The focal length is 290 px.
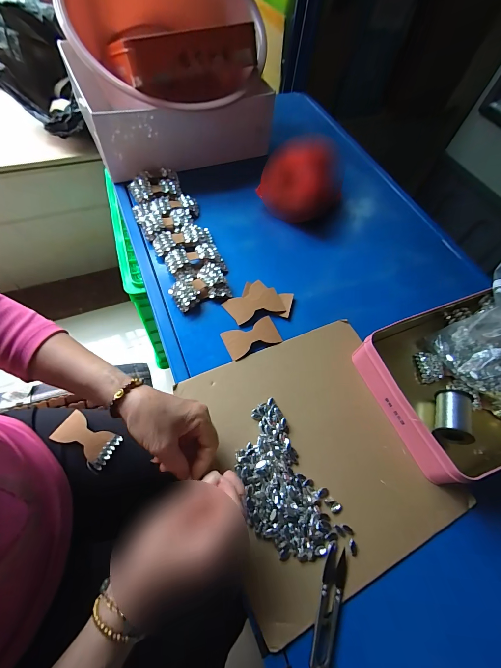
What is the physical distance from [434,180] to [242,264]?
3.443 ft

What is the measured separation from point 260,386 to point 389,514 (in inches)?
8.32

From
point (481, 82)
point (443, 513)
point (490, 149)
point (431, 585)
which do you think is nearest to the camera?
point (443, 513)

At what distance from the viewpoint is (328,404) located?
405 mm

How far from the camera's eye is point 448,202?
1074 millimetres

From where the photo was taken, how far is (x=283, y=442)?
359 millimetres

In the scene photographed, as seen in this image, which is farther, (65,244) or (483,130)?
(65,244)

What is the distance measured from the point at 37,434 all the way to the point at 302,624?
39.0 centimetres

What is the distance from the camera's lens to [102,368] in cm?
29.3

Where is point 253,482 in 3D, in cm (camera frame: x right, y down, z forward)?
(0.3, 16.8, 33.0)

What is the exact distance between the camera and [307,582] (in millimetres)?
299

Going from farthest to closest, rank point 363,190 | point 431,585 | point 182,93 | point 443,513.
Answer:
point 363,190 > point 182,93 > point 431,585 > point 443,513

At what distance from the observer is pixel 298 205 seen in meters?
0.578

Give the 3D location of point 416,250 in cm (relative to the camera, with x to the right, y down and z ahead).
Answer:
(32.7, -16.3, 58.2)

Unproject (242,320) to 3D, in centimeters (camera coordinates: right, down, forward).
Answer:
(-1.3, -2.1, 45.0)

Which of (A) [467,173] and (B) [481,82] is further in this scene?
(B) [481,82]

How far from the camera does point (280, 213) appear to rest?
582 millimetres

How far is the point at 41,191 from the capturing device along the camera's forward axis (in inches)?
37.96

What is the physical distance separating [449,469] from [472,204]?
105.9 centimetres

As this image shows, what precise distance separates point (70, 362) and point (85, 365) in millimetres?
14

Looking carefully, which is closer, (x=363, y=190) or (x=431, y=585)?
(x=431, y=585)

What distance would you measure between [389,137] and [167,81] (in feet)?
4.013

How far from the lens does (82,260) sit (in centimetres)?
129.5
